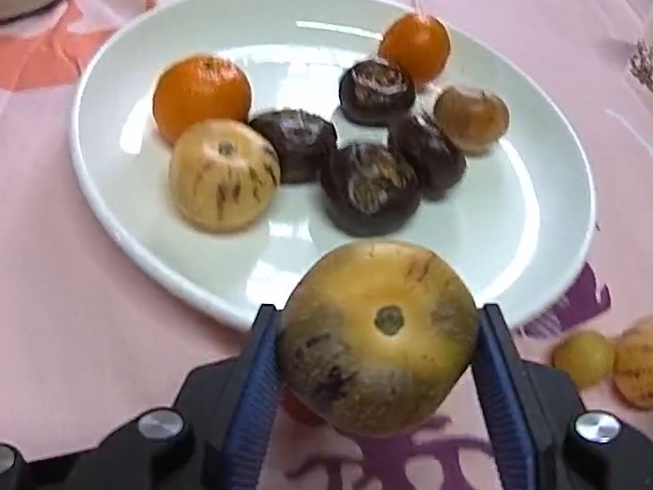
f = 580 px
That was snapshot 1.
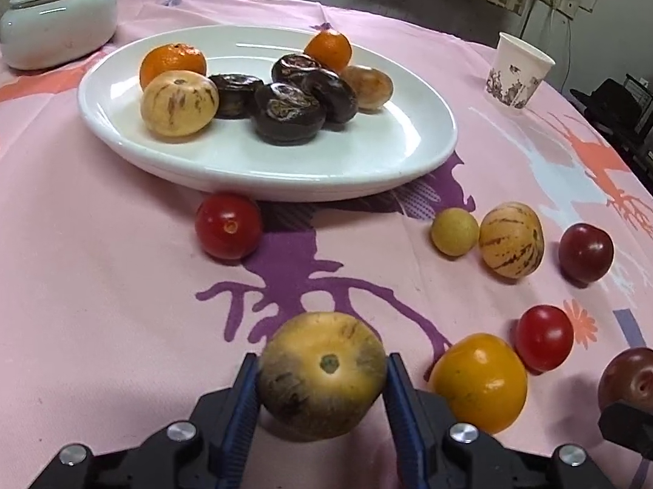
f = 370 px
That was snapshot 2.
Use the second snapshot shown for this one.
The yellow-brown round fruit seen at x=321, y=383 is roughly 3.8 cm across.
